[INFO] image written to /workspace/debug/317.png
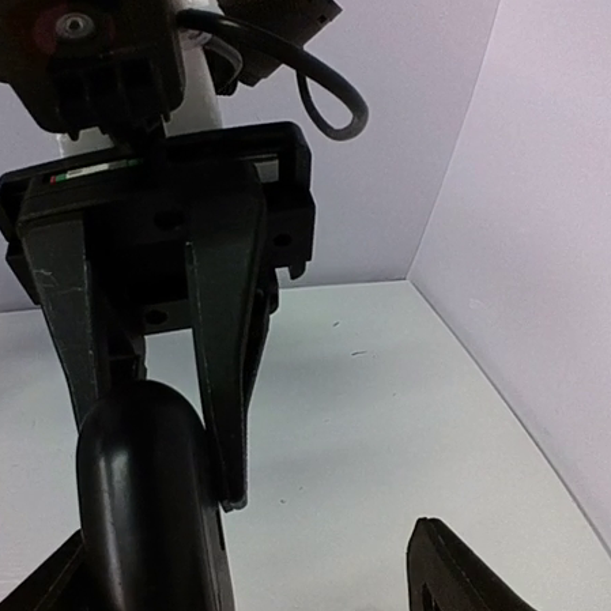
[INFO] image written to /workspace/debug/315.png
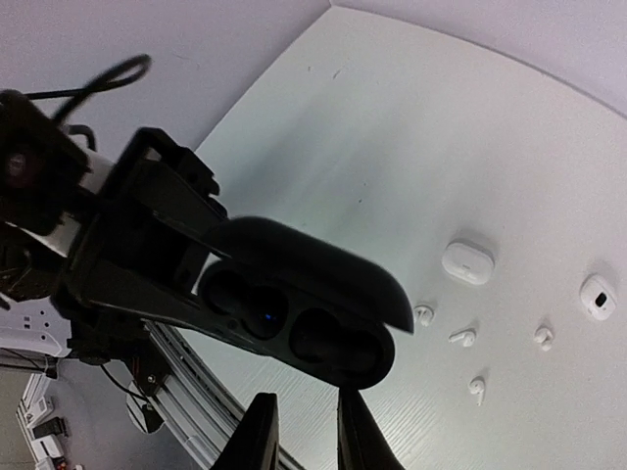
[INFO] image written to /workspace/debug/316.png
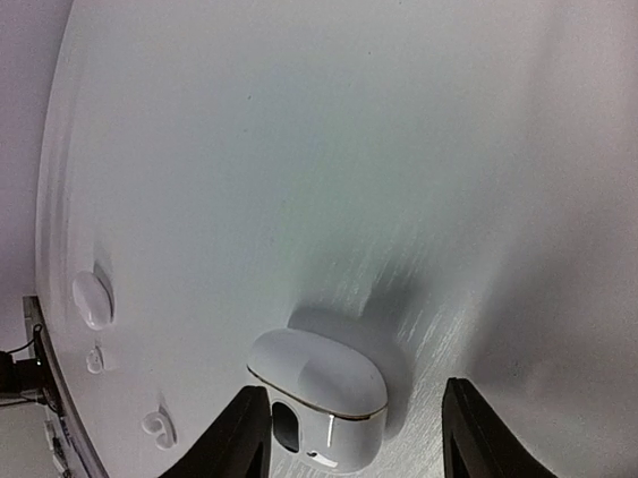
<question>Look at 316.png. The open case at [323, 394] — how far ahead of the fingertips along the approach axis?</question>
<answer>0.3 in.</answer>
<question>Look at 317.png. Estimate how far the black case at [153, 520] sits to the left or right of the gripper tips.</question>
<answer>Close to 0.7 in left.</answer>
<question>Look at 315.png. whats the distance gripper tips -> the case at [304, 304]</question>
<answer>Estimated at 1.3 in.</answer>
